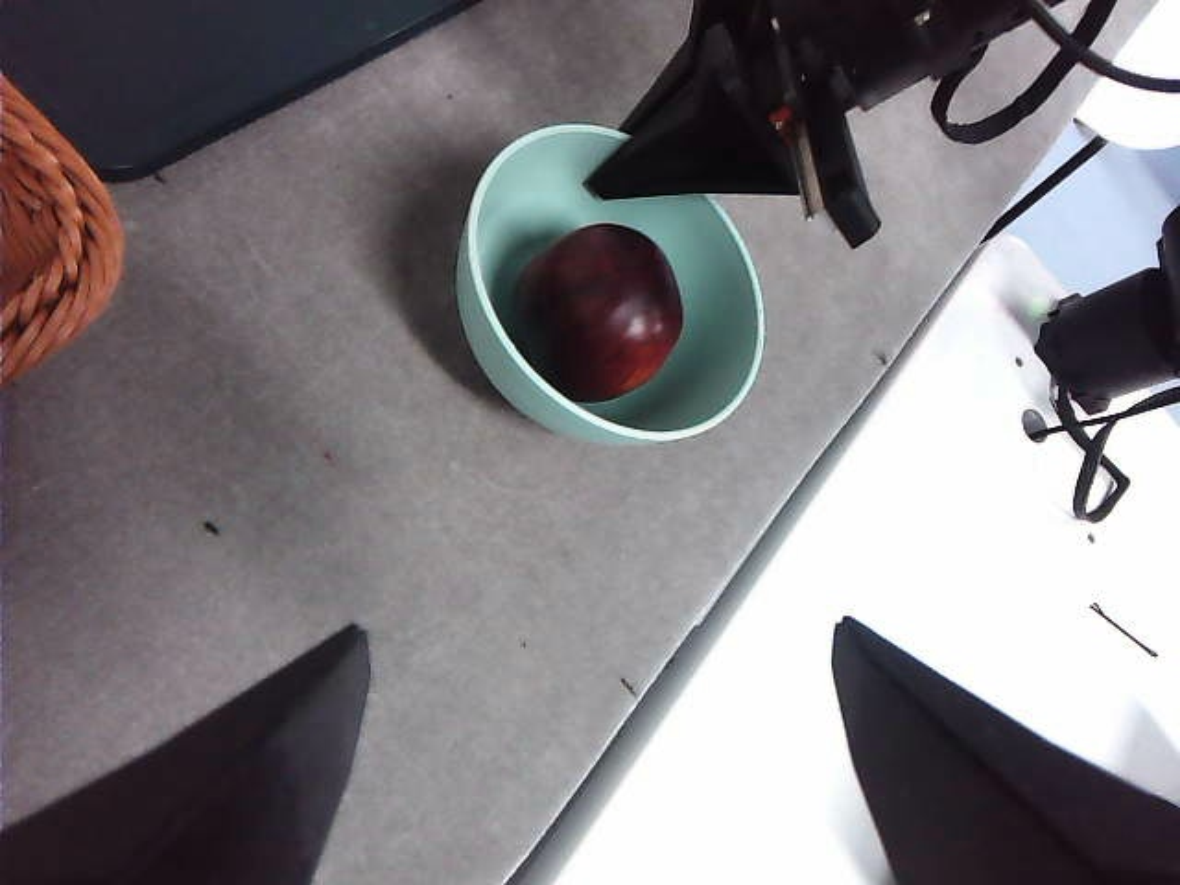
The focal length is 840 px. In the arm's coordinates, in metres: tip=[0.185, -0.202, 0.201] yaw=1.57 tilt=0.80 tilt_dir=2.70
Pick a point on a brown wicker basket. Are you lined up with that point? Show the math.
Brown wicker basket: pixel (59, 222)
Going straight down, the gripper lands at: (387, 706)
Gap right in the image ≈ -0.105 m
Gap up in the image ≈ 0.114 m
Image right, in the arm's axes = (cos(yaw), sin(yaw)) = (cos(1.57), sin(1.57)) = (0.001, 1.000)
Image up, in the arm's axes = (-sin(yaw), cos(yaw)) = (-1.000, 0.001)
Move = gap right × image right + gap up × image up = -0.105 × (0.001, 1.000) + 0.114 × (-1.000, 0.001) = (-0.114, -0.105) m
Goal = tip + move = (0.185, -0.202) + (-0.114, -0.105) = (0.071, -0.307) m
Length of the move = √((-0.114)² + (-0.105)²) = 0.155 m
Lined up (within 0.02 m)? 0.155 ≥ 0.02, so no
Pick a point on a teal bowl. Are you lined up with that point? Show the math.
Teal bowl: pixel (530, 201)
Going straight down, the gripper lands at: (387, 706)
Gap right in the image ≈ 0.033 m
Gap up in the image ≈ 0.186 m
Image right, in the arm's axes = (cos(yaw), sin(yaw)) = (cos(1.57), sin(1.57)) = (0.001, 1.000)
Image up, in the arm's axes = (-sin(yaw), cos(yaw)) = (-1.000, 0.001)
Move = gap right × image right + gap up × image up = 0.033 × (0.001, 1.000) + 0.186 × (-1.000, 0.001) = (-0.186, 0.033) m
Goal = tip + move = (0.185, -0.202) + (-0.186, 0.033) = (-0.001, -0.169) m
Length of the move = √((-0.186)² + 0.033²) = 0.189 m
Lined up (within 0.02 m)? 0.189 ≥ 0.02, so no
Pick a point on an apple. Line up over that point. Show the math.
Apple: pixel (600, 308)
Going straight down, the gripper lands at: (387, 706)
Gap right in the image ≈ 0.049 m
Gap up in the image ≈ 0.128 m
Image right, in the arm's axes = (cos(yaw), sin(yaw)) = (cos(1.57), sin(1.57)) = (0.001, 1.000)
Image up, in the arm's axes = (-sin(yaw), cos(yaw)) = (-1.000, 0.001)
Move = gap right × image right + gap up × image up = 0.049 × (0.001, 1.000) + 0.128 × (-1.000, 0.001) = (-0.128, 0.049) m
Goal = tip + move = (0.185, -0.202) + (-0.128, 0.049) = (0.057, -0.153) m
Length of the move = √((-0.128)² + 0.049²) = 0.137 m
Lined up already (within 0.02 m)? 0.137 ≥ 0.02, so no
